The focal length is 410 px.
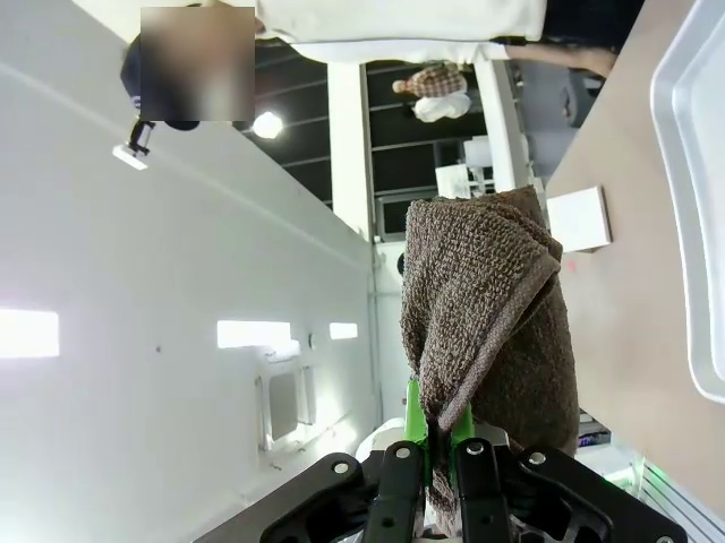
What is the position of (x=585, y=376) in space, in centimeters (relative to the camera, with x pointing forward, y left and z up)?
(82.2, -51.7, -20.8)

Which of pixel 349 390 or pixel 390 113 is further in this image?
pixel 390 113

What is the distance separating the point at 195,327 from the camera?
2.363m

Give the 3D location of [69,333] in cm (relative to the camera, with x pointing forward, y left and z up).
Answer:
(149.0, 124.4, -21.4)

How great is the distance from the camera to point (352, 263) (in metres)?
5.342

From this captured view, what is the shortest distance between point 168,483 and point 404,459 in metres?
2.319

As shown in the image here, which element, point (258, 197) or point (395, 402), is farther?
point (395, 402)

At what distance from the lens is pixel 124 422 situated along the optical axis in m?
1.713

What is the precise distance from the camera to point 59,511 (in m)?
1.219

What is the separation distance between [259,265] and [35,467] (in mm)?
2264

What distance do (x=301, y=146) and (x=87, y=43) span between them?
4.542m

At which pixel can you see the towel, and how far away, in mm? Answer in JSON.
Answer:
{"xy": [488, 328], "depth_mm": 114}

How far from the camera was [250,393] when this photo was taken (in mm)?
2837

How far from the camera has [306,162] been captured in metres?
5.960

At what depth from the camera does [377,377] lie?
18.342 ft

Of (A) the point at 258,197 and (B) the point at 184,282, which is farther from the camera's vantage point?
(A) the point at 258,197

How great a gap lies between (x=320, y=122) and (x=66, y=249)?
507.2 centimetres

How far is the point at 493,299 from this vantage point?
11.4cm
